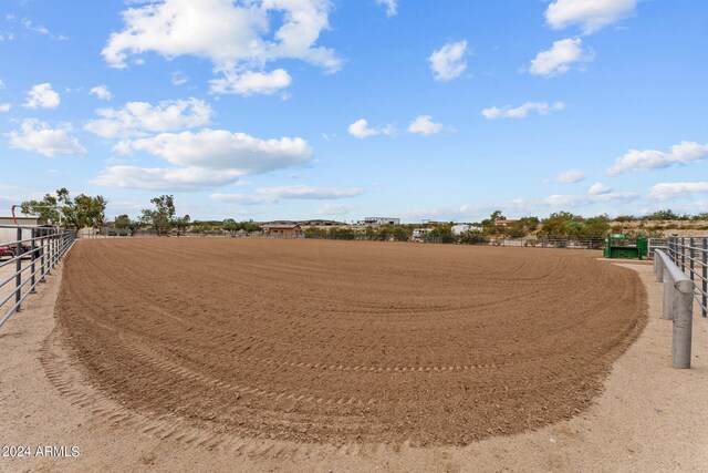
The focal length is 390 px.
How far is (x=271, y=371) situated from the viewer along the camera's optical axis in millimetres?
5148

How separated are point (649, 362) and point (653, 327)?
8.60 ft

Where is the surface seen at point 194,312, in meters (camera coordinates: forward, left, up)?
(8.53, 3.51, -1.67)

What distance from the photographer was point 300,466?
10.4 ft

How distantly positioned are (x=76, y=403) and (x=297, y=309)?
5093mm

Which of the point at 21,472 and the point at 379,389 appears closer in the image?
the point at 21,472

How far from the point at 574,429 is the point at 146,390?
4608 millimetres

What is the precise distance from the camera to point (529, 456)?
3.30 m

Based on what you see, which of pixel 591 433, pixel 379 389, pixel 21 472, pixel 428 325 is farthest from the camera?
pixel 428 325

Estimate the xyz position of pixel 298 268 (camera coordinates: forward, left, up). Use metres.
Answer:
(18.50, 2.66, -1.53)

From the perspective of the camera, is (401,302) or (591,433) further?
(401,302)

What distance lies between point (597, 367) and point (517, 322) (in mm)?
2486

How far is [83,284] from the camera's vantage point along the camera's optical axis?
12.4 metres

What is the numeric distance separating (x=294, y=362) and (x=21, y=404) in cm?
303

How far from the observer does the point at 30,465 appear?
318cm

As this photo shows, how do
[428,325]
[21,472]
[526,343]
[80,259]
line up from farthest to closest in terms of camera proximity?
[80,259] → [428,325] → [526,343] → [21,472]

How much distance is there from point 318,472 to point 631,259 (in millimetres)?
29770

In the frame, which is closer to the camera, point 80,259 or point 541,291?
point 541,291

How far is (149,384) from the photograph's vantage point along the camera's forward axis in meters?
4.69

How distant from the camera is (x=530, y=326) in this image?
757cm

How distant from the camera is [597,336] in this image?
6.86 metres

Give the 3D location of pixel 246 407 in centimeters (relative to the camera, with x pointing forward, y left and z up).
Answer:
(414, 115, -181)

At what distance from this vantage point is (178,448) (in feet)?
11.2
